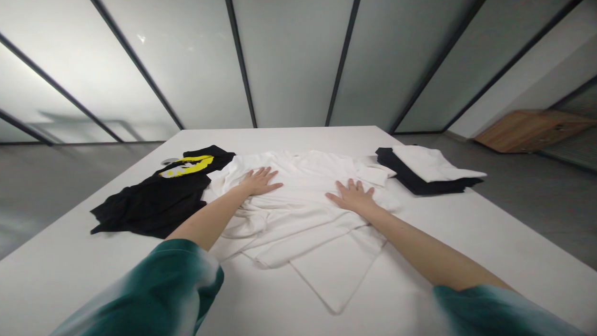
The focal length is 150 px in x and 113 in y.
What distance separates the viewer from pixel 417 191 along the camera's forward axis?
0.491 meters

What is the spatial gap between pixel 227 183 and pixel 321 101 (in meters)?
1.913

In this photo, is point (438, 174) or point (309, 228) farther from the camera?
point (438, 174)

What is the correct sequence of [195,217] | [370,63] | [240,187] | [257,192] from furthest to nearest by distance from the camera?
[370,63] > [257,192] > [240,187] > [195,217]

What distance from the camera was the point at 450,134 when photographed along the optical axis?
2833 mm

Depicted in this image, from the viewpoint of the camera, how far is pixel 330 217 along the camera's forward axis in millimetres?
385

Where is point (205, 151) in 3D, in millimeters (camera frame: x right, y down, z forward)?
(-434, -101, 651)

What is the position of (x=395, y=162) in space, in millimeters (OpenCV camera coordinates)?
(343, -27, 566)

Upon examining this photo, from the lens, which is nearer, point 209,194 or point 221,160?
point 209,194

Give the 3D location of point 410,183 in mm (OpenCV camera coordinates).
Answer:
(351, 65, 502)

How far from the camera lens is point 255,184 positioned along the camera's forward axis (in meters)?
0.452

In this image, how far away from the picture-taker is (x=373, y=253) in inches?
12.92

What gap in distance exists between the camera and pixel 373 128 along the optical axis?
2.978ft

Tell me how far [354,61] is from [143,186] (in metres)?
2.178

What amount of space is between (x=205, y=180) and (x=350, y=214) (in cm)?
47.2

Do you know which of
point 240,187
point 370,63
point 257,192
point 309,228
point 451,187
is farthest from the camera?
point 370,63

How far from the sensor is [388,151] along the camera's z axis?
0.605 meters

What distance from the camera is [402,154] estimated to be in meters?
0.564

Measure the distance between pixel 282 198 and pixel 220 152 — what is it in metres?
0.435

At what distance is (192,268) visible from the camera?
0.198 meters

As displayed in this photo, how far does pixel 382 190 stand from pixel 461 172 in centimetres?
23.8

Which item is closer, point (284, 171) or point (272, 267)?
point (272, 267)

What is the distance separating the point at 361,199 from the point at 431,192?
0.795ft
